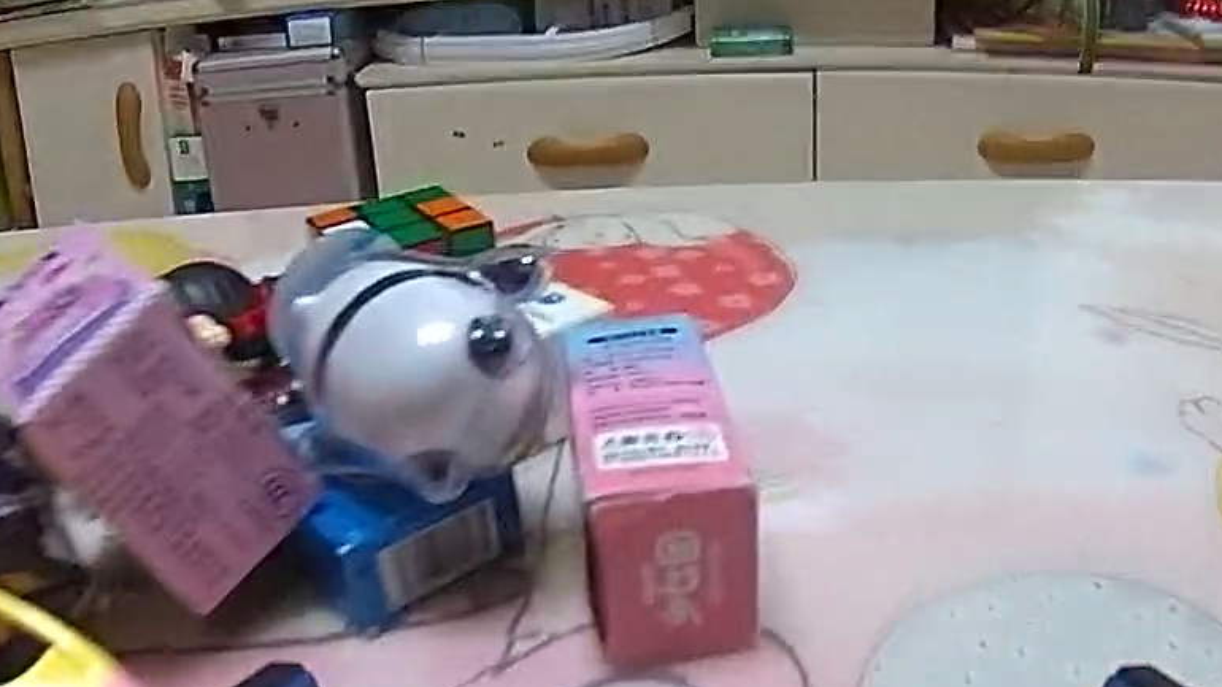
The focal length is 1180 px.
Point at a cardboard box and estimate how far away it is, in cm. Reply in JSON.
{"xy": [656, 451], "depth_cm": 24.2}
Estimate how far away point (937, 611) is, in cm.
26.3
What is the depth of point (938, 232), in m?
0.466
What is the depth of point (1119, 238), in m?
0.454
